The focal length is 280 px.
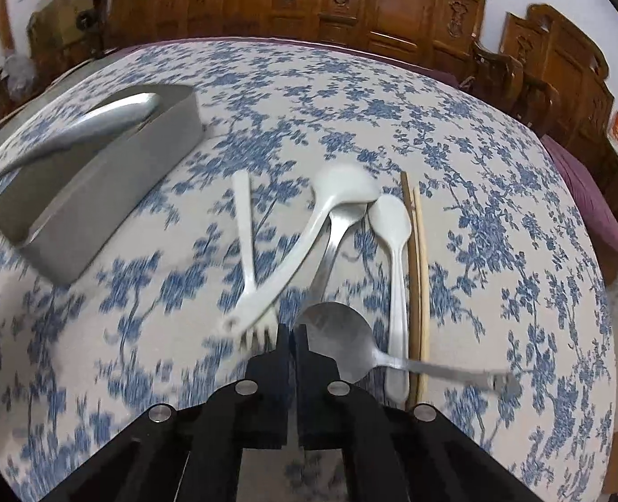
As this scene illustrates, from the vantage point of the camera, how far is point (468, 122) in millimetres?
356

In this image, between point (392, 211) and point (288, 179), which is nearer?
point (392, 211)

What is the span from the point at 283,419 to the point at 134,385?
0.107 meters

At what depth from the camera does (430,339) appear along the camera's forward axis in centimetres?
15.2

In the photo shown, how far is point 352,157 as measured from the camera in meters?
0.246

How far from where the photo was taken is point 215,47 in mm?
485

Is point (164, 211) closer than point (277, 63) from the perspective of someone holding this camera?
Yes

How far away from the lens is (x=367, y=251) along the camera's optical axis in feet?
0.606

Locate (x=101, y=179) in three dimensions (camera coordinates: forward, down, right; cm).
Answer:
(14.4, -5.1, -13.9)

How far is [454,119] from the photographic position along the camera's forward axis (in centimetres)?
34.8

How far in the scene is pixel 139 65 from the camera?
1.421 feet

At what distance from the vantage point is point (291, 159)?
0.767 ft

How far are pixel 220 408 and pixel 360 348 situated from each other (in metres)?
0.091

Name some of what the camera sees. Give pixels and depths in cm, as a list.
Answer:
- white ladle [329,205]: 18.2 cm
- white fork [248,254]: 16.9 cm
- white spoon [392,240]: 18.0 cm

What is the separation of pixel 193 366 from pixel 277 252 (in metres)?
0.088

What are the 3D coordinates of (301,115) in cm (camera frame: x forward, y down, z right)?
(28.5, -15.2, -0.6)

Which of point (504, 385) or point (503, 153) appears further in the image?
point (503, 153)

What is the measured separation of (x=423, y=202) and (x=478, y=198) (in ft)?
0.248
